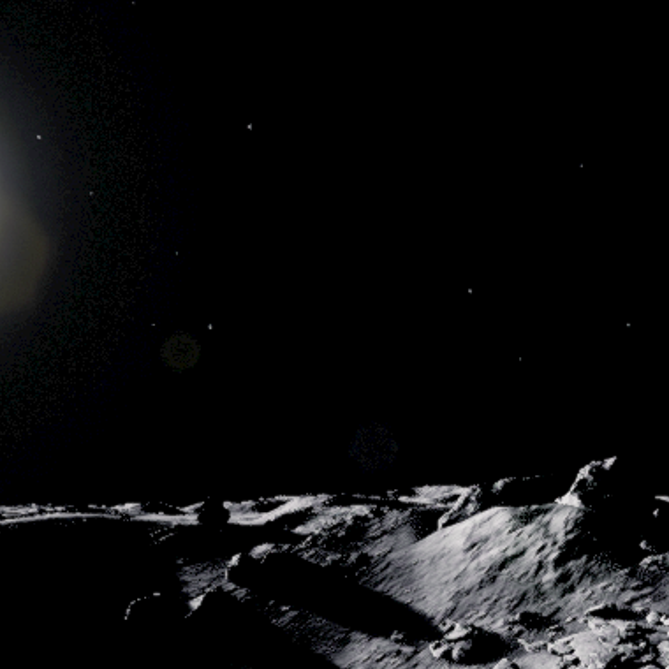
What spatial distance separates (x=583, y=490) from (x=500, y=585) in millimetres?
9808

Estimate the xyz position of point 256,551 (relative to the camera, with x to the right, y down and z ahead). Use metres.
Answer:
(-6.88, 19.51, 46.11)

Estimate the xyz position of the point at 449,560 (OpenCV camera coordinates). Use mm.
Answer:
(7066, 14865, 35118)

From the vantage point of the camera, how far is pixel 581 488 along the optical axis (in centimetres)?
3726

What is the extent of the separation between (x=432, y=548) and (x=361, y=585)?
560 cm

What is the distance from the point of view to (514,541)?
114 feet

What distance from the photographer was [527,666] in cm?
2359

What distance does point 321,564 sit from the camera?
39.3 meters

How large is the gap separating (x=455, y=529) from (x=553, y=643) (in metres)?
14.9

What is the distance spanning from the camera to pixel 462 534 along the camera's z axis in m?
38.0

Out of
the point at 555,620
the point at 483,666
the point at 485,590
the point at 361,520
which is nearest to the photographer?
the point at 483,666

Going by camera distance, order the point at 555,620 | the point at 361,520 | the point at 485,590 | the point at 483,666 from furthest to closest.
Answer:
the point at 361,520 → the point at 485,590 → the point at 555,620 → the point at 483,666

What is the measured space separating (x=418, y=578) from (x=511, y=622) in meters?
8.11

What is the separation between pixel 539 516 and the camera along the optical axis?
37206 mm

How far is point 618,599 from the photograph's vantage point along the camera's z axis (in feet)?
87.6

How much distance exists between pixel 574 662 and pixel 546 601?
5668 millimetres

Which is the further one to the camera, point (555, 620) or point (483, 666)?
point (555, 620)

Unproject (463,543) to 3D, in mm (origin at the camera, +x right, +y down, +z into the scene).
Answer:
(8237, 14295, 36708)

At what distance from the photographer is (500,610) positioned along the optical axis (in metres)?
28.7

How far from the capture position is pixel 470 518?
4060 centimetres

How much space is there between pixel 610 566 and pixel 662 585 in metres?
2.83
